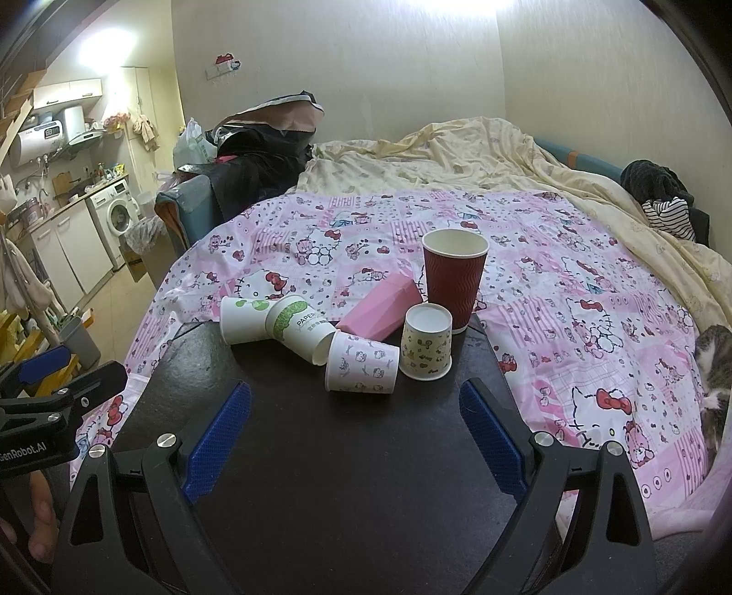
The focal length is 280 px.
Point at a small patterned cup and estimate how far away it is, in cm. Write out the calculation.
Pixel: (425, 358)
Opposite edges: (423, 380), (431, 303)
Apparent size = √((431 - 423)² + (380 - 303)²) = 77 px
Physical size ≈ 9.1 cm
Depth = focal length · physical size / apparent size = 280 · 9.1 / 77 = 33.1 cm
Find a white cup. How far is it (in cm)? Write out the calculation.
Pixel: (296, 325)
Opposite edges: (289, 348), (314, 310)
Apparent size = √((314 - 289)² + (348 - 310)²) = 45 px
Physical size ≈ 5.6 cm
Depth = focal length · physical size / apparent size = 280 · 5.6 / 45 = 34.8 cm
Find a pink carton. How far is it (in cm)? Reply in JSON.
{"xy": [379, 312], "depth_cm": 35.0}
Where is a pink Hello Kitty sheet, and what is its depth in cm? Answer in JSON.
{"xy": [593, 343], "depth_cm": 29.9}
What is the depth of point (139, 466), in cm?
5.2
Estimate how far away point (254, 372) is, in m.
0.342
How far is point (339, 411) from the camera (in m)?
0.293
